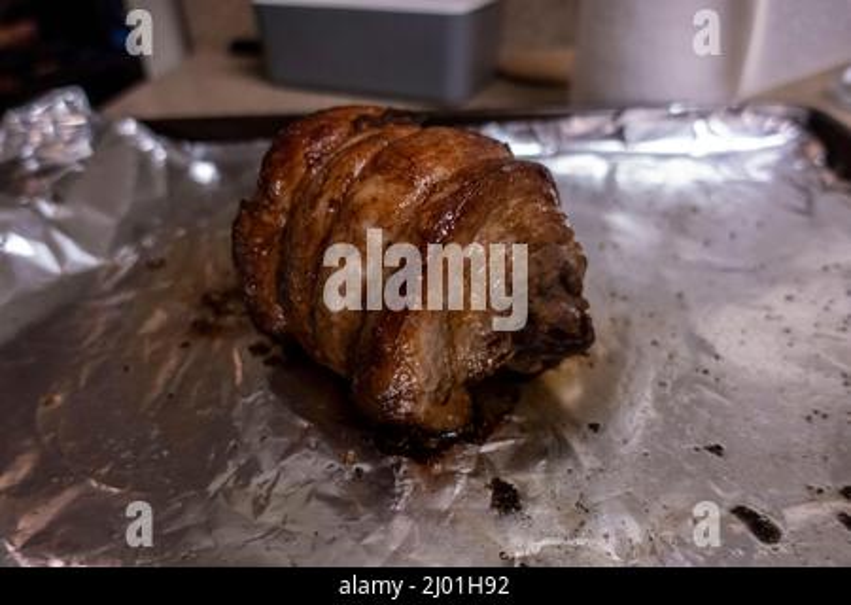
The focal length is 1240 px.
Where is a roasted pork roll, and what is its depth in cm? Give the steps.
Location: (411, 261)
Endpoints: (260, 190), (589, 345)
Size in pixels = √((589 − 260)² + (345 − 190)²) = 364 px
Physical size ≈ 14.5 cm
Depth = focal length × physical size ÷ size in pixels = 1240 × 14.5 ÷ 364 = 49.4 cm
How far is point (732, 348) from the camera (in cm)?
54.9
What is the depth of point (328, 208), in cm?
50.5
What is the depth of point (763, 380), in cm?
53.0
